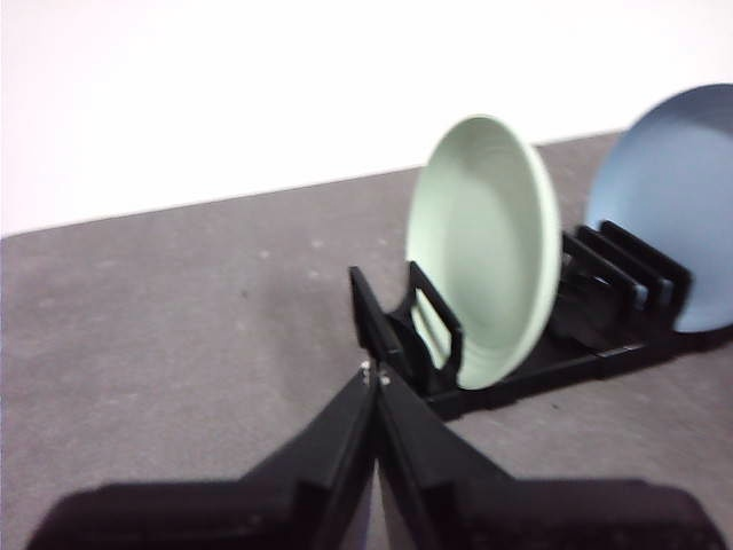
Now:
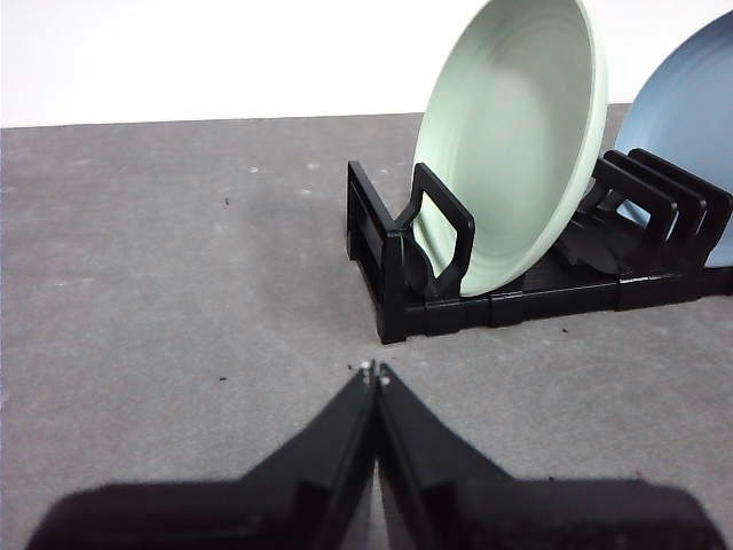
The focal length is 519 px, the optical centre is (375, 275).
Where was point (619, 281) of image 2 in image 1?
[600, 355]
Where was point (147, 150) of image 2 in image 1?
[165, 243]
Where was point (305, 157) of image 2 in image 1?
[309, 234]
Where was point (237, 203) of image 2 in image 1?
[253, 294]
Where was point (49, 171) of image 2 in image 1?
[81, 277]
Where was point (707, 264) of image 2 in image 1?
[678, 329]
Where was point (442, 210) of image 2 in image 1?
[435, 307]
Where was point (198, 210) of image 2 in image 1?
[220, 306]
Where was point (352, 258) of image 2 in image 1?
[361, 346]
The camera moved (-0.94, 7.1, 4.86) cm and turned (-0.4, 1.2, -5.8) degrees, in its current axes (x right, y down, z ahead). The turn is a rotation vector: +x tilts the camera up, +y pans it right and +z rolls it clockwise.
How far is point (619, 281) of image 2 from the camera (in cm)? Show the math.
Match in image 1: (600, 355)
Lens distortion: small
Corrected for the turn = (600, 355) rotated by (0.4, -1.2, 5.8) degrees = (578, 372)
Shift in y = 372 - 281 = 91 px
Pixels from centre = 372 - 275 = 97 px
Depth = (focal length × move down - pixels from centre × move ahead) / shift = (519 × 7.1 - 97 × 4.86) / 91 = (3684.9 - 471.42) / 91 = 3213.48 / 91 = 35.3 cm
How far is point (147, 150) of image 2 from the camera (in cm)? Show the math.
Match in image 1: (165, 243)
Lens distortion: small
Corrected for the turn = (165, 243) rotated by (0.4, -1.2, 5.8) degrees = (157, 217)
Shift in y = 217 - 150 = 67 px
Pixels from centre = 217 - 275 = -58 px
Depth = (focal length × move down - pixels from centre × move ahead) / shift = (519 × 7.1 - (-58) × 4.86) / 67 = (3684.9 - (-281.88)) / 67 = 3966.78 / 67 = 59.2 cm
